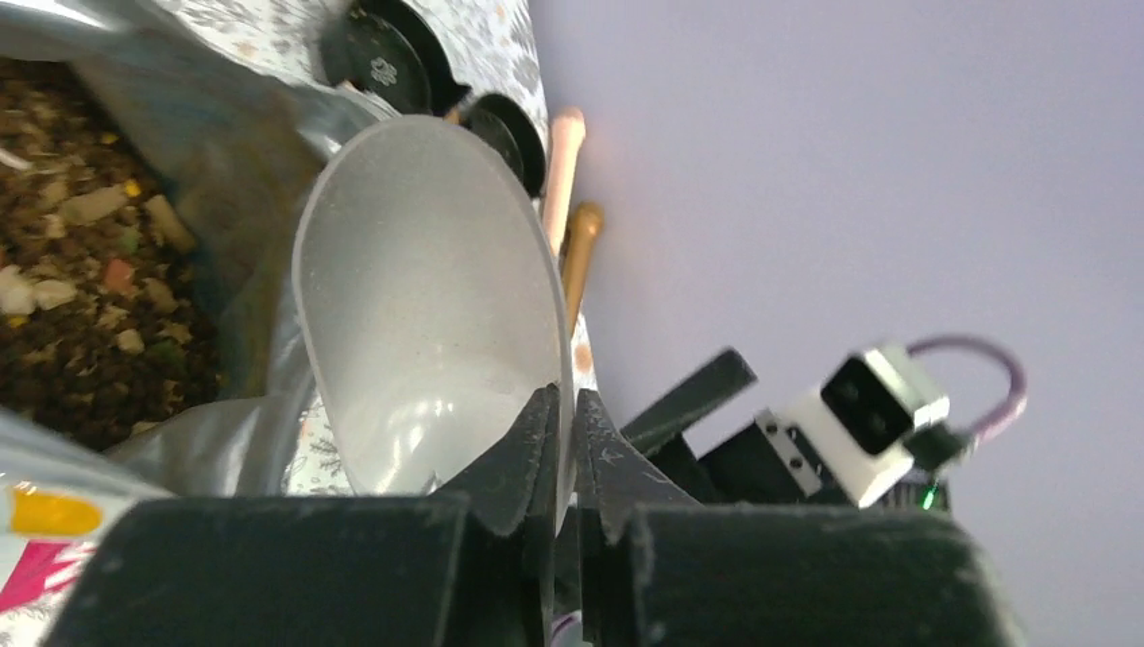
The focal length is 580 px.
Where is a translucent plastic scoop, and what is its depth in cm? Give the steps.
Pixel: (420, 310)
Opposite edges: (304, 337), (552, 261)
Span in the image = sqrt((552 - 304)^2 + (337 - 261)^2) = 259 px
Actual span: about 7.1 cm
Depth = focal length * actual span / span in the image = 580 * 7.1 / 259 = 15.9 cm
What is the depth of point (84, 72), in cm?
20.3
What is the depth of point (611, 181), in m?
0.826
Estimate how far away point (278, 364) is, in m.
0.190
